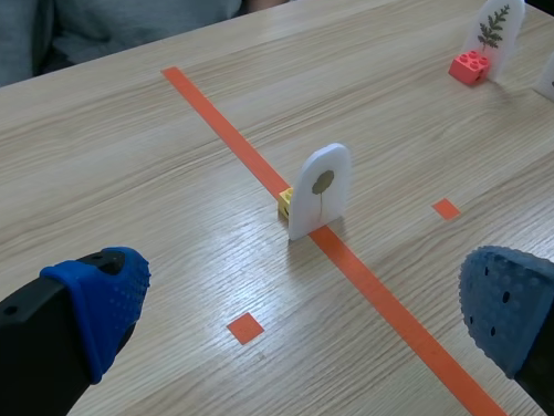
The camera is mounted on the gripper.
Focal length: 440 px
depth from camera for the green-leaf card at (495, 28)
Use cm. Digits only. 46.1
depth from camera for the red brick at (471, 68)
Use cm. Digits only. 48.0
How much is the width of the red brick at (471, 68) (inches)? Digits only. 1.7
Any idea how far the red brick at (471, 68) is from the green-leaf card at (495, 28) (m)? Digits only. 0.044
